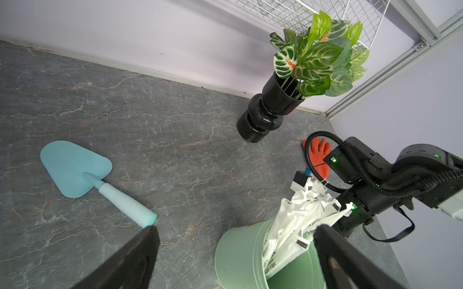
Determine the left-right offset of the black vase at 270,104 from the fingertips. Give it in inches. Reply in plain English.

Measured sideways from the fingers, the position of the black vase at 270,104 is 3.3in to the right.

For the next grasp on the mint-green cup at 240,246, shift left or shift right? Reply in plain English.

Horizontally, the mint-green cup at 240,246 is offset from the gripper to the right.

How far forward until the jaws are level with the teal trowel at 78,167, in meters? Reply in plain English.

To be level with the teal trowel at 78,167, the gripper must still advance 0.162m.

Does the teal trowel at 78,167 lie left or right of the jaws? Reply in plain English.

In this image, the teal trowel at 78,167 sits on the gripper's left.

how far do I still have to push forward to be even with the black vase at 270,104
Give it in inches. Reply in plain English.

Ignoring sideways offset, the black vase at 270,104 is ahead of the fingertips along the tool axis by 11.8in.

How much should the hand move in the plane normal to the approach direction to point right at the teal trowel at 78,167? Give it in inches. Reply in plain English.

The sideways and vertical offset from the gripper's axis to the teal trowel at 78,167 is 10.2in to the left and 2.8in down.

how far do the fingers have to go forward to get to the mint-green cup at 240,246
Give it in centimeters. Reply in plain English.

Looking down the gripper's axis, the fingertips are behind the mint-green cup at 240,246 by 8.9cm.

